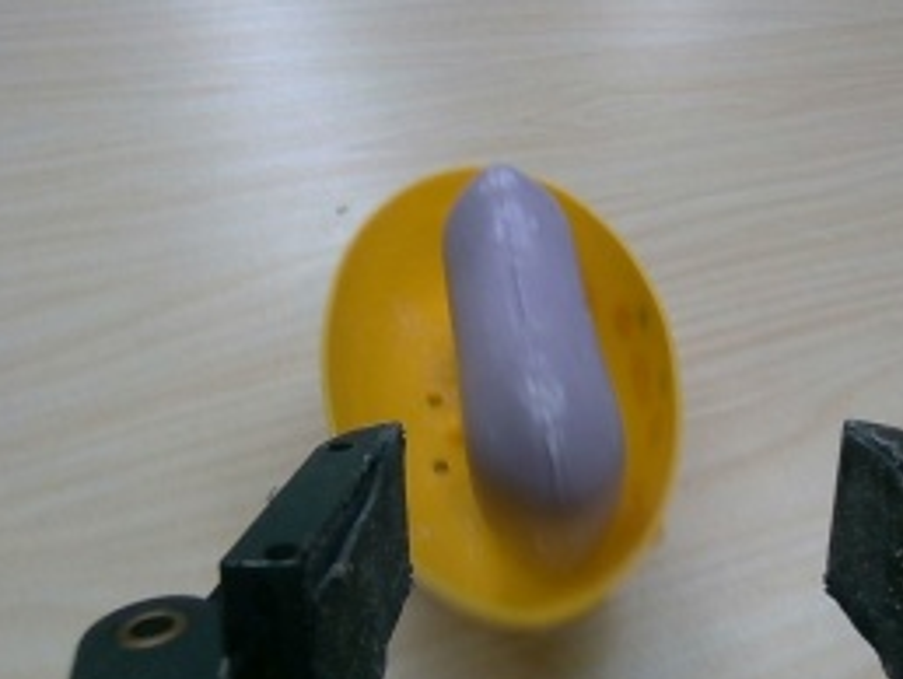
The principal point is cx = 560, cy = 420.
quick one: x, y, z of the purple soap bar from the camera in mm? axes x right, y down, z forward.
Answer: [-4, 0, 149]
